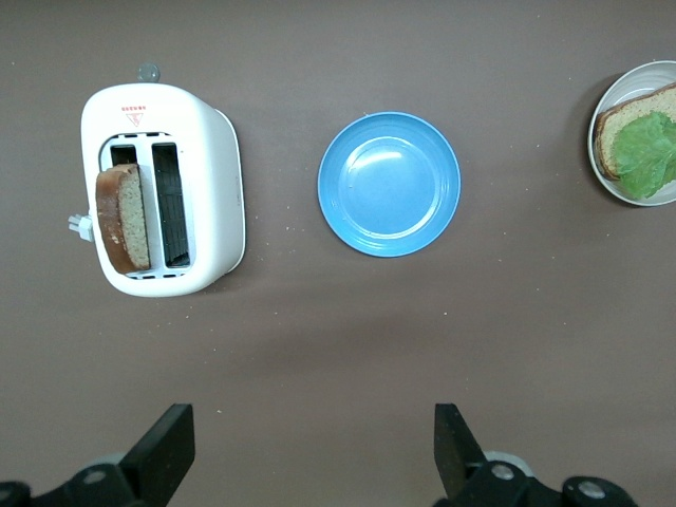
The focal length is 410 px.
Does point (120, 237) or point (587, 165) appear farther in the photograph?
point (587, 165)

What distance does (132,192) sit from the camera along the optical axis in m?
0.399

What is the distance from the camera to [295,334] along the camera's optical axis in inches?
24.38

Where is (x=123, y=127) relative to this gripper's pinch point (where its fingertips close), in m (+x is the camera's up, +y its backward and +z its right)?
(0.194, -0.243, -0.209)

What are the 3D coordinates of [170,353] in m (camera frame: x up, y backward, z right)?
(-0.143, -0.613, -0.258)

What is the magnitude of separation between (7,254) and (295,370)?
0.445m

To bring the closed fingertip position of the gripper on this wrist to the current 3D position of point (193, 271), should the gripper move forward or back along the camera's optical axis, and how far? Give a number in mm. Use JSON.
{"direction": "forward", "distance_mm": 269}

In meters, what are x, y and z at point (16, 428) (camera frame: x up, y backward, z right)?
(-0.259, -0.619, -0.496)

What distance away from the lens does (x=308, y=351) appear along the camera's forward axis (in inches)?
24.57

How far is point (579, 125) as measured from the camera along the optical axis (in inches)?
23.25

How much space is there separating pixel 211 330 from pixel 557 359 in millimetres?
541

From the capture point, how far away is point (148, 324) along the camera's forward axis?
60.5cm

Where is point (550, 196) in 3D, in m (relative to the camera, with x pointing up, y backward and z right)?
(0.091, -0.606, 0.311)

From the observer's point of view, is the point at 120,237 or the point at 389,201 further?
the point at 389,201

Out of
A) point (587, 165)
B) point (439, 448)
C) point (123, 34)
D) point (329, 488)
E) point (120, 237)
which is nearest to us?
point (439, 448)

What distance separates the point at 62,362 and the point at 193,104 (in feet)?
1.491

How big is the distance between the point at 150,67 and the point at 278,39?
19.1cm

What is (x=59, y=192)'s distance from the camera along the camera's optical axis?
569mm

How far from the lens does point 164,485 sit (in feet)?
0.414

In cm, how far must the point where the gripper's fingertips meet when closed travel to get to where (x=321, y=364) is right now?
47.6

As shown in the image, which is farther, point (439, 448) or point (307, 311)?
point (307, 311)

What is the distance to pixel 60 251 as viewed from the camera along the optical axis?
58.2 cm

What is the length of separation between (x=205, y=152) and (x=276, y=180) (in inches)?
6.54

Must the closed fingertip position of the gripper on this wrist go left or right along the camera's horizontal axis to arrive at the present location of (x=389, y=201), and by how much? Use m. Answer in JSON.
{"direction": "right", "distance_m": 0.078}

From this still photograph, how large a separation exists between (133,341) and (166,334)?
0.165ft

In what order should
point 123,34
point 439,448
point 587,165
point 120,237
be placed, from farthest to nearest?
point 587,165, point 123,34, point 120,237, point 439,448

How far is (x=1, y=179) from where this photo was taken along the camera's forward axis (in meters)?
0.562
